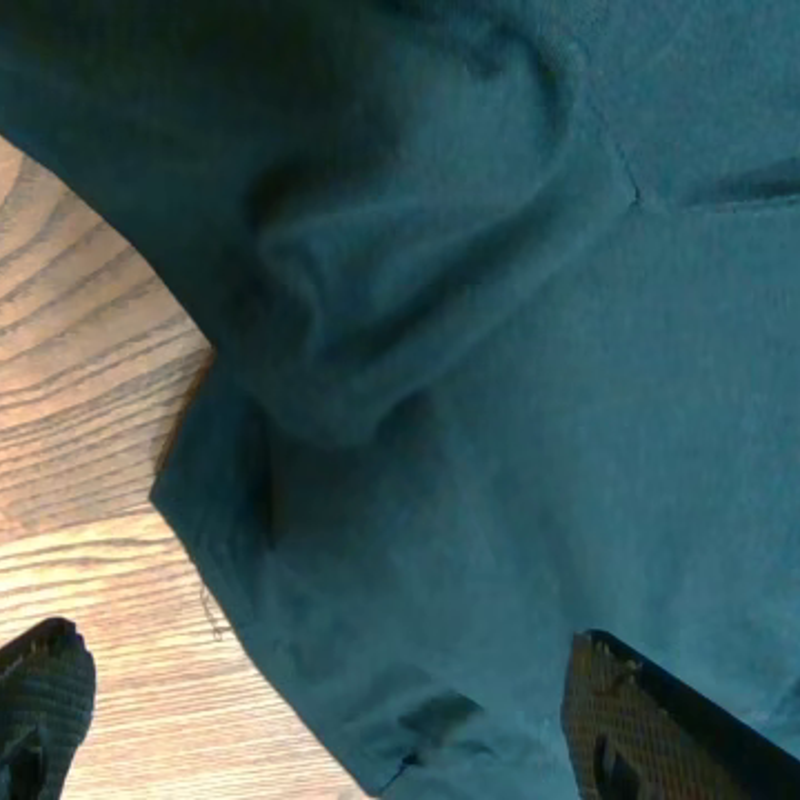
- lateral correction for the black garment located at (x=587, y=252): Right by 7 cm
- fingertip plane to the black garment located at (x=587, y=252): 11 cm
